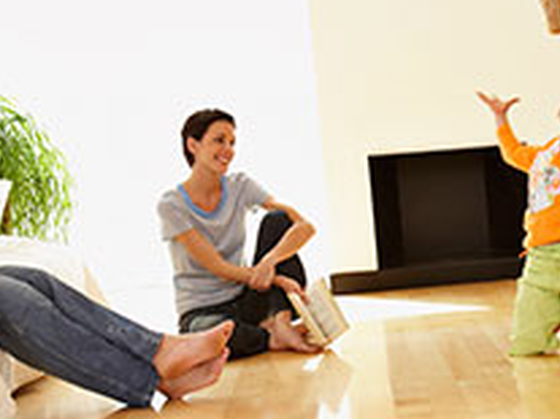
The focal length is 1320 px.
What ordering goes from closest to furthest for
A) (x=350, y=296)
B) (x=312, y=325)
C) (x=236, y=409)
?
(x=236, y=409)
(x=312, y=325)
(x=350, y=296)

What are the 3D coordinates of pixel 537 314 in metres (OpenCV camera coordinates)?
(0.73, 0.30, 3.68)

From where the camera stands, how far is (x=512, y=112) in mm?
5839

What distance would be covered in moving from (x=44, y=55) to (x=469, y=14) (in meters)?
2.16

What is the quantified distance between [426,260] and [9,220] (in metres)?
1.84

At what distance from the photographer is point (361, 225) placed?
587 centimetres

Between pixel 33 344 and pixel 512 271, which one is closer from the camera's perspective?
pixel 33 344

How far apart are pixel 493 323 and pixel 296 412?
1424 millimetres

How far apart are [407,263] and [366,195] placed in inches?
14.9

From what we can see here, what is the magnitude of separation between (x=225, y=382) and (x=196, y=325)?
0.47 m

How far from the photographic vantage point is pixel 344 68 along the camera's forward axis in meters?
5.84

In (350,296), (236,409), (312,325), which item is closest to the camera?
(236,409)

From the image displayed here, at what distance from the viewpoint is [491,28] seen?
5.83m

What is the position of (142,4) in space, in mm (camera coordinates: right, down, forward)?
(-676, -1013, 6670)

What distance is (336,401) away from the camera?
3.35 metres

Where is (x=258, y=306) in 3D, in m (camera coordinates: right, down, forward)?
(-0.07, 0.32, 4.37)

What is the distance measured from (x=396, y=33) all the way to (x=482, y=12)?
396 millimetres

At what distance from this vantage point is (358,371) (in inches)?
149

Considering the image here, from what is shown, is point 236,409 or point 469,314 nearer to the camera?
point 236,409

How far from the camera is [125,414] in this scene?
11.4 feet

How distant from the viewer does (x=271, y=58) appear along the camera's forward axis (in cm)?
663

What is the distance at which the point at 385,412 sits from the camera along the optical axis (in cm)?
315
